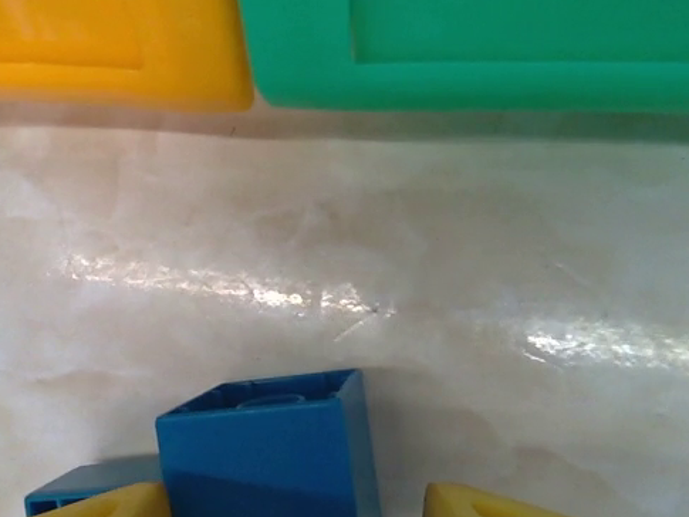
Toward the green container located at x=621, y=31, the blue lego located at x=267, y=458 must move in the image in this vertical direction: up.
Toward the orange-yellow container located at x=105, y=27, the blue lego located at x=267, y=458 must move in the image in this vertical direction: up.
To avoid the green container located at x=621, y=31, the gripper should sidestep left.
